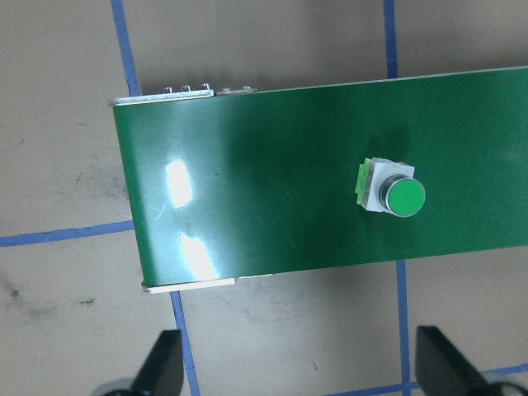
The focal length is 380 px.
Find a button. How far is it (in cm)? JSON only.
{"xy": [395, 194], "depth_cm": 26.2}
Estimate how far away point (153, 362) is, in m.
0.119
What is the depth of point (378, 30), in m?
0.355
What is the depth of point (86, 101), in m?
0.356
